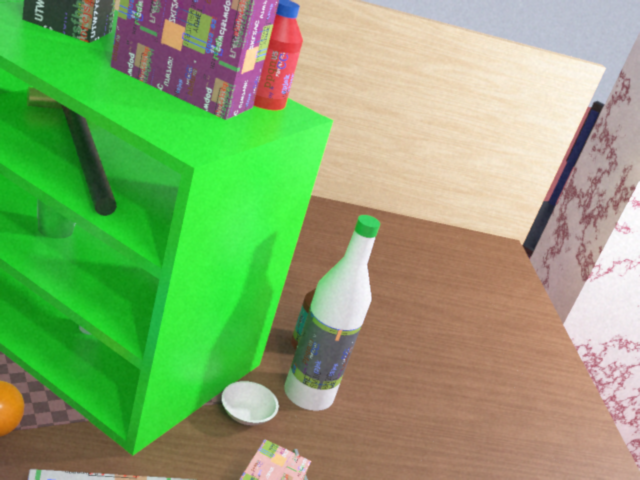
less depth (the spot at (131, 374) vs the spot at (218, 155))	The spot at (218, 155).
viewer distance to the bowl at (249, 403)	111.9 centimetres.
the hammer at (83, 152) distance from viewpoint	98.7 centimetres.
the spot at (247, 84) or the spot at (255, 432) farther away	The spot at (255, 432).
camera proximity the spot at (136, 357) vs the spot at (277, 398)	The spot at (136, 357).
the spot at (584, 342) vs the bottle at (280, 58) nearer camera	The bottle at (280, 58).
